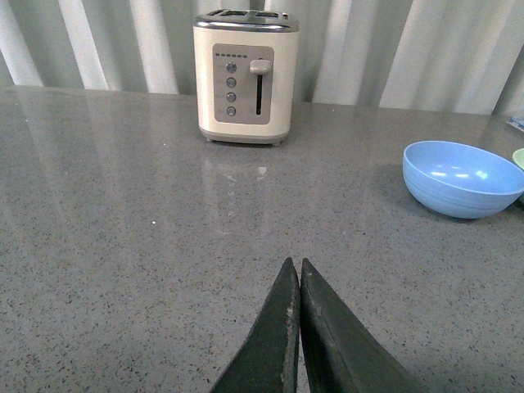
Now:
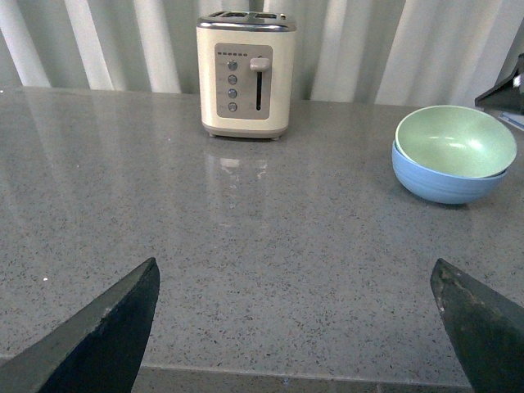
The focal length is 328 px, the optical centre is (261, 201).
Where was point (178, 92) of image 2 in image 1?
[175, 92]
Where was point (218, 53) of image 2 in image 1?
[216, 54]
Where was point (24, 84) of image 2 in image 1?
[16, 83]
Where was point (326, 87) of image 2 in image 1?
[328, 89]
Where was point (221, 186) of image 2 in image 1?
[218, 196]
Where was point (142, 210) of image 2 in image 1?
[133, 224]
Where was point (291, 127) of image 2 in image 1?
[293, 132]
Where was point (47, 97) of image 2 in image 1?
[40, 96]
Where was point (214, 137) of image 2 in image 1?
[211, 142]
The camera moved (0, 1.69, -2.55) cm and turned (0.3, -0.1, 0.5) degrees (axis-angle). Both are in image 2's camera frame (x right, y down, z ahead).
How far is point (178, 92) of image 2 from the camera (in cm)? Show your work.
In image 1: (175, 92)
Lens distortion: small
Without the rotation = (175, 92) rotated by (-0.3, 0.1, -0.5) degrees = (175, 95)
Parallax in x = 175 - 178 = -3 px, too small to triangulate
Depth by eye: about 79.4 cm
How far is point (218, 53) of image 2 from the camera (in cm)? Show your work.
In image 1: (216, 54)
Lens distortion: small
Without the rotation = (216, 54) rotated by (-0.3, 0.1, -0.5) degrees = (215, 56)
Parallax in x = 215 - 218 = -3 px, too small to triangulate
Depth by eye: about 47.0 cm
